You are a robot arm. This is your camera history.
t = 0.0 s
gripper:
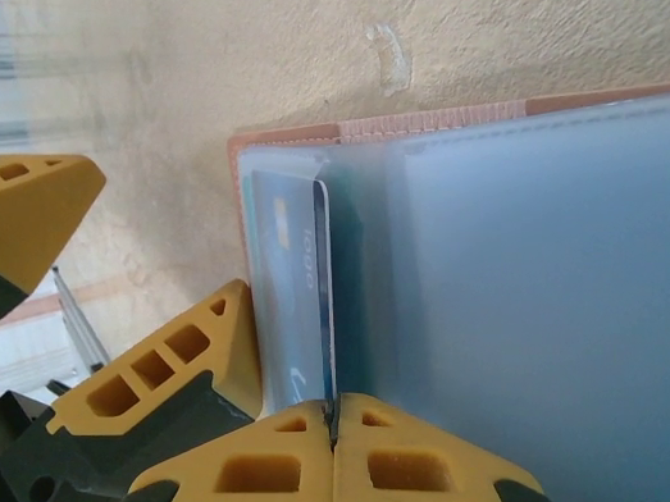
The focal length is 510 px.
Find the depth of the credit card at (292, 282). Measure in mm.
128
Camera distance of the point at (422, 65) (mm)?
89
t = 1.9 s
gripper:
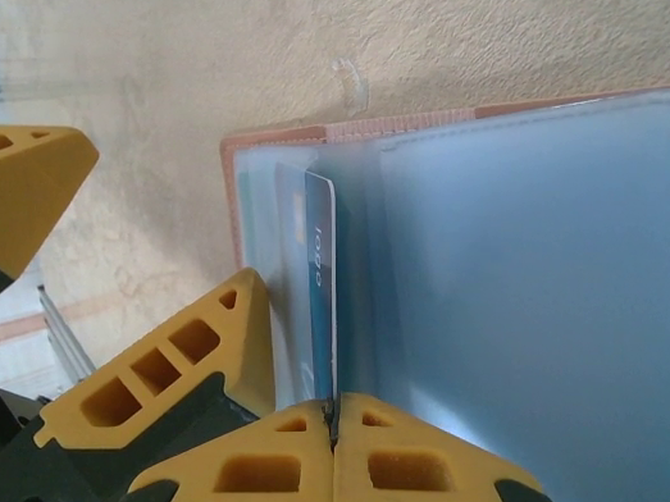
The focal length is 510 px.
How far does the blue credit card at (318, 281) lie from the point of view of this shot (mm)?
115
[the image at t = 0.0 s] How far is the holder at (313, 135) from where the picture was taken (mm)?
120
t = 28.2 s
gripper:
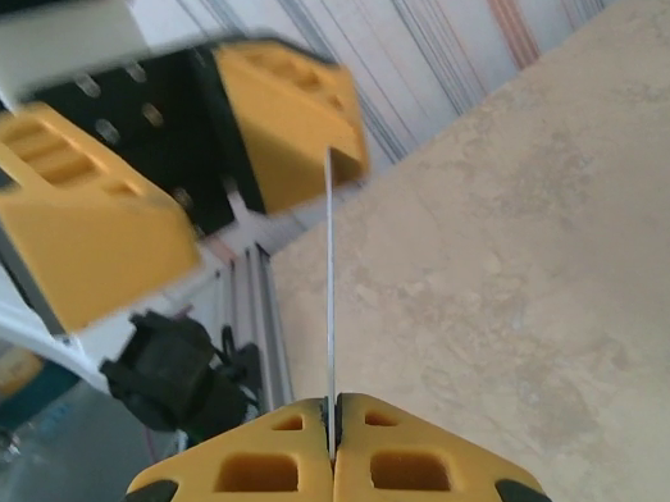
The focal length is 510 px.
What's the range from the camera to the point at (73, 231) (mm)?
99
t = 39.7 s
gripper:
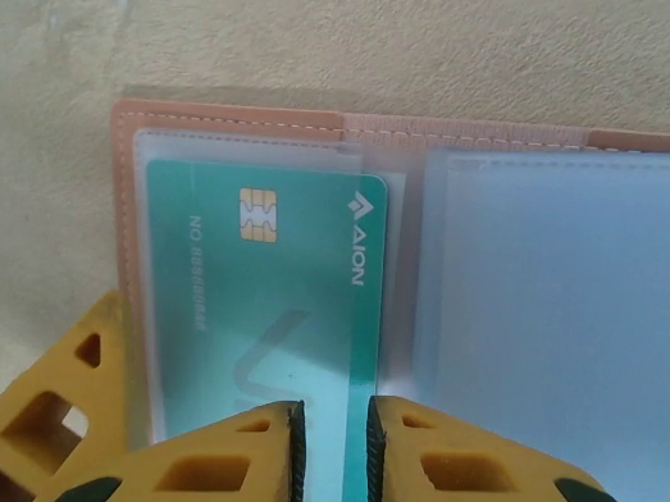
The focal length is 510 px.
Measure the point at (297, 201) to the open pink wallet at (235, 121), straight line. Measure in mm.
26
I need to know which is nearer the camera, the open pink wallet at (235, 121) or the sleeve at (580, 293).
sleeve
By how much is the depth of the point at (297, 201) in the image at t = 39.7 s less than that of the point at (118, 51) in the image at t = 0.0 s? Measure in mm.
124
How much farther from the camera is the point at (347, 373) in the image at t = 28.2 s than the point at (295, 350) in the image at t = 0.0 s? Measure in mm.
344
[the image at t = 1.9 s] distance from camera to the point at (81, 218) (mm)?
366
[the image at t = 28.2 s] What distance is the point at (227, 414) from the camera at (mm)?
470
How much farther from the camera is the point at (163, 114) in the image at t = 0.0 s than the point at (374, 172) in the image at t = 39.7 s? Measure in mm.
97
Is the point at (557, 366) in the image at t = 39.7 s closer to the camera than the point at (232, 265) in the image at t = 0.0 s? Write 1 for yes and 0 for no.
1
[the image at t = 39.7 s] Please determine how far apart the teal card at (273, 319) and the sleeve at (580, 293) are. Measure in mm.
61
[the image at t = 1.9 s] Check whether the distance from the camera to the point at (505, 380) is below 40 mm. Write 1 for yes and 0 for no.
0
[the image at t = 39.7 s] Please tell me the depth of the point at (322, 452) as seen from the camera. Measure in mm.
114
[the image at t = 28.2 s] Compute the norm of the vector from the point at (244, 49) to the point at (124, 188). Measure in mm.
77
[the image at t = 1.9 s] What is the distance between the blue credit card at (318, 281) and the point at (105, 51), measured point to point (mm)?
197
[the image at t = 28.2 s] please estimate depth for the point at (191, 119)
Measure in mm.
174
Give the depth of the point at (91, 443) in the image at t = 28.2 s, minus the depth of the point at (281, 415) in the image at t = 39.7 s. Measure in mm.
593
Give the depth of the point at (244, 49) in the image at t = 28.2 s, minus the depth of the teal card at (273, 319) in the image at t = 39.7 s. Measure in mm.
50
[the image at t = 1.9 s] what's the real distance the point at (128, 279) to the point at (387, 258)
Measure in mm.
236
